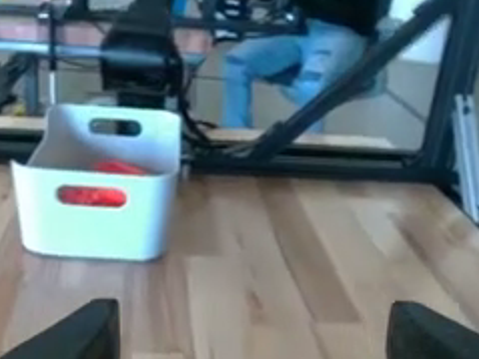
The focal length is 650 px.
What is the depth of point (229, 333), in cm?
46.6
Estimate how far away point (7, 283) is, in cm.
50.4
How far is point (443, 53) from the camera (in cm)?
74.0
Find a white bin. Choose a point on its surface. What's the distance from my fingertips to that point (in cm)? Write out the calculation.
Where the fingertips would meet: at (267, 334), depth ~ 11.0 cm
White bin: at (67, 231), depth ~ 54.2 cm
Ahead = object depth - fingertip depth = 54.2 - 11.0 = 43.2 cm
Right of the fingertips ~ -12.7 cm
Down from the fingertips ~ -1.0 cm
Distance = sqrt(ahead**2 + right**2 + down**2) = sqrt(43.2**2 + (-12.7)**2 + (-1.0)**2) = 45.0 cm
